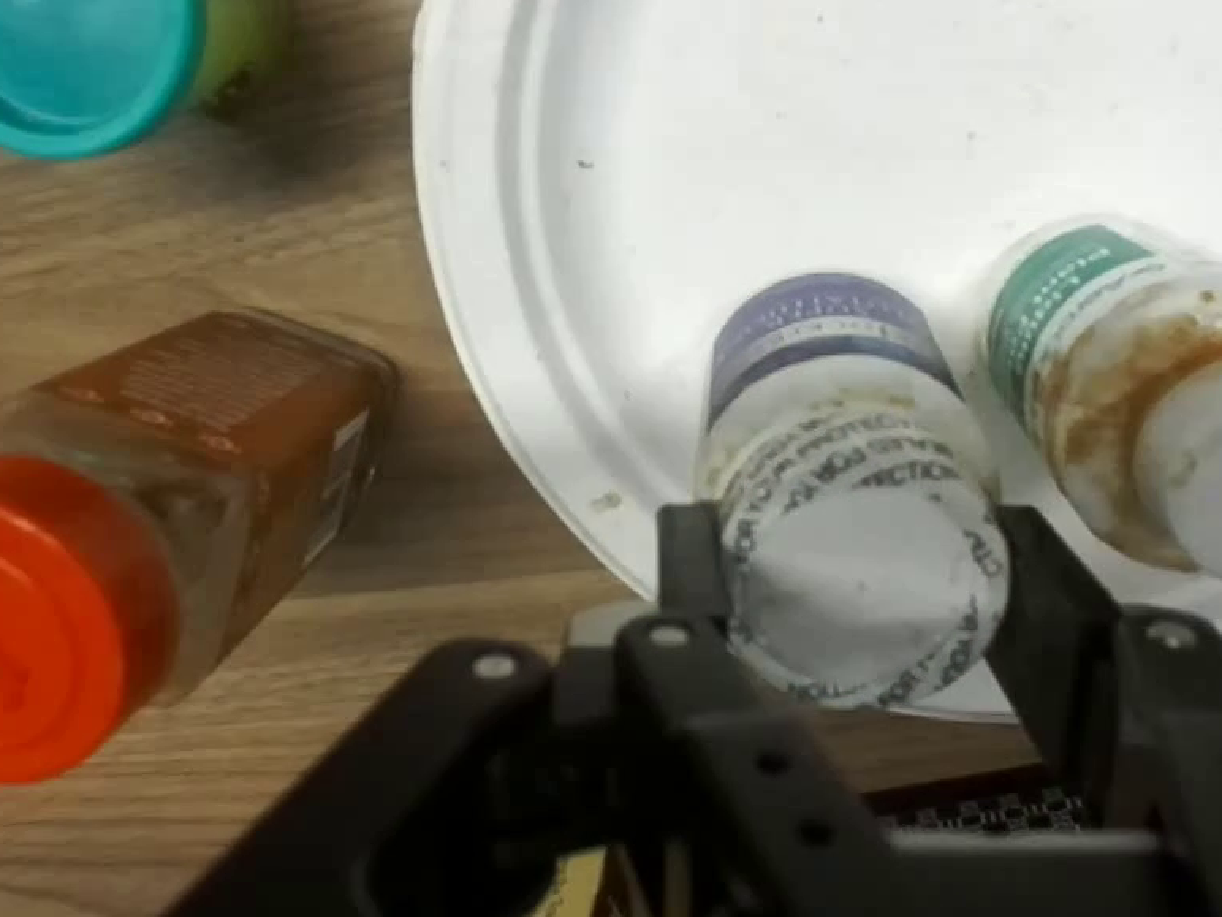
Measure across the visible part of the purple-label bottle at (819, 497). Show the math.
True span ~ 3.8 cm
Edge pixels: (722, 519), (988, 460)
Span in pixels = sqrt((988 - 722)**2 + (519 - 460)**2) = 272 px
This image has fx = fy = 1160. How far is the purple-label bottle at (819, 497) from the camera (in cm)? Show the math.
Distance = focal length * true span / span in pixels = 1160 * 3.8 / 272 = 16.2 cm
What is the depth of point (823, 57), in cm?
21.8
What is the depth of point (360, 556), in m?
0.263
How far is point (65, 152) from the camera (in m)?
0.186
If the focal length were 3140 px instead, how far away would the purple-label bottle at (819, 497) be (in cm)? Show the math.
Distance = focal length * true span / span in pixels = 3140 * 3.8 / 272 = 43.9 cm
